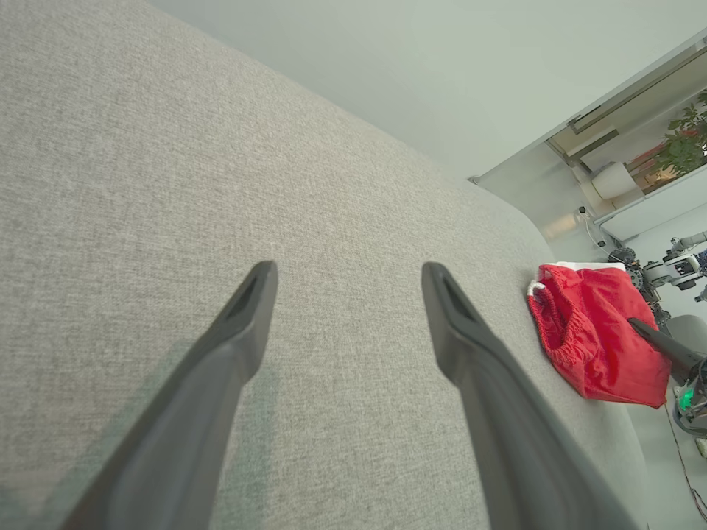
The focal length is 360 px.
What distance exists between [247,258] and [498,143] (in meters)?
0.81

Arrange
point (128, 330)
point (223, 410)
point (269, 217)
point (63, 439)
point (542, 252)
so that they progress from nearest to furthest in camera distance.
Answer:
point (223, 410) → point (63, 439) → point (128, 330) → point (269, 217) → point (542, 252)

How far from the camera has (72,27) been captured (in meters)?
0.16

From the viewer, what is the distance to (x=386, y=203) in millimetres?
283

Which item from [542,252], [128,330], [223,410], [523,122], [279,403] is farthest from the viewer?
[523,122]

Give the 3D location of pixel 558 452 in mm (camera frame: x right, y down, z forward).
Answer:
(33, 30, 59)

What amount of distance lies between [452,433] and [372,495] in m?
0.07

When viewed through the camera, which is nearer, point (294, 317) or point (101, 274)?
point (101, 274)

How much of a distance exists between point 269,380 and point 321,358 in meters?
0.03

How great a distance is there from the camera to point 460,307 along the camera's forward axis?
88mm

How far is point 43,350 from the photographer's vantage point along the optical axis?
0.340 ft

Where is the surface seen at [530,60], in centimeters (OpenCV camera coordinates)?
(31.8, -36.6, 63.4)

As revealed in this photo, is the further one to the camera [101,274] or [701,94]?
[701,94]

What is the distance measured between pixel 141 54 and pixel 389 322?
20.6 cm

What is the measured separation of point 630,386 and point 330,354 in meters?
0.36

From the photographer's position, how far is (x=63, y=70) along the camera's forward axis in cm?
14.7

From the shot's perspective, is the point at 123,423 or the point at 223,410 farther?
the point at 123,423

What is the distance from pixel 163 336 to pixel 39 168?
77 mm

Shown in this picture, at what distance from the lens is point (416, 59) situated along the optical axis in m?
0.59

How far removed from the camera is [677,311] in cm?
292.8

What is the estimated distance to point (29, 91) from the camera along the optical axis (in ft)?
0.43

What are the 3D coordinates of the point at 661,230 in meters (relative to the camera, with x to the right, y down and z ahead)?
(2.937, -0.333, 3.435)

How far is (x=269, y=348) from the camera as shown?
0.514 ft
